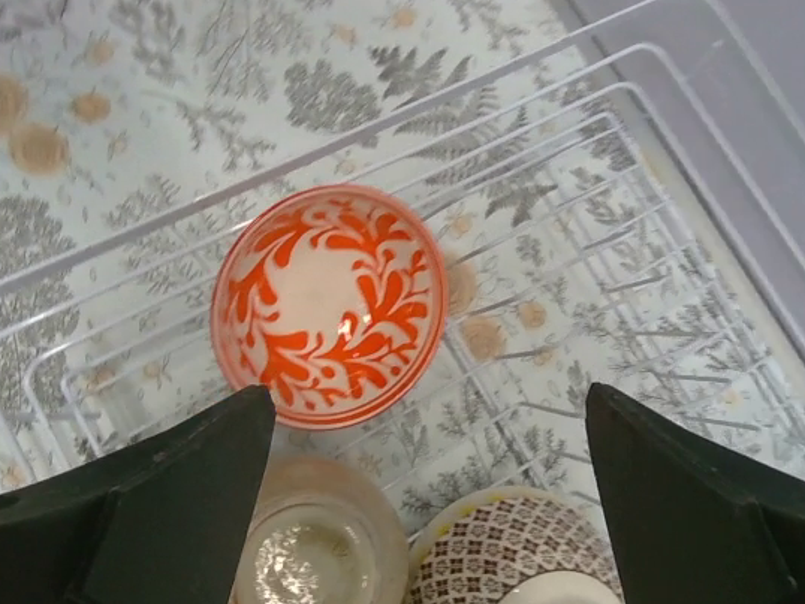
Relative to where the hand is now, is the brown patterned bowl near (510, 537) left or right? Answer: The brown patterned bowl near (510, 537)? right.
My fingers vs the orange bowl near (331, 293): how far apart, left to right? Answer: Looks like 52 mm to the left.
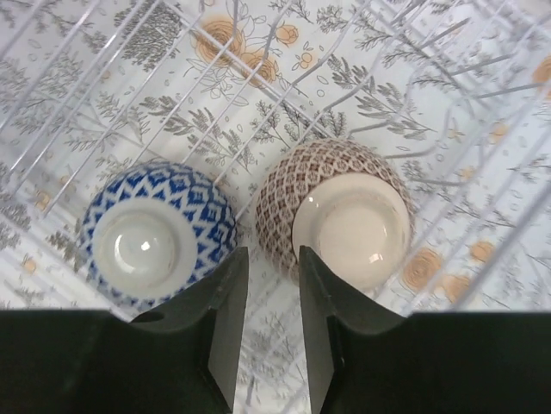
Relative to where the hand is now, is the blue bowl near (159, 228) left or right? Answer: The blue bowl near (159, 228)? left.
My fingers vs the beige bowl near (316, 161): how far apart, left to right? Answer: Looks like 27 mm to the right.
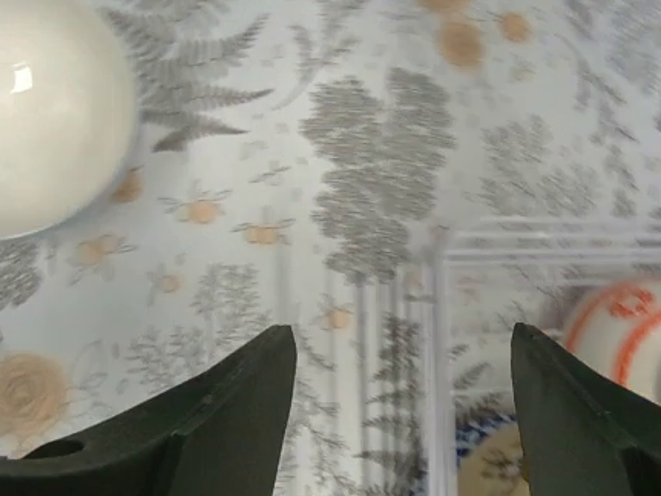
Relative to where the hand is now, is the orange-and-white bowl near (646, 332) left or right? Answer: The orange-and-white bowl near (646, 332)? right.
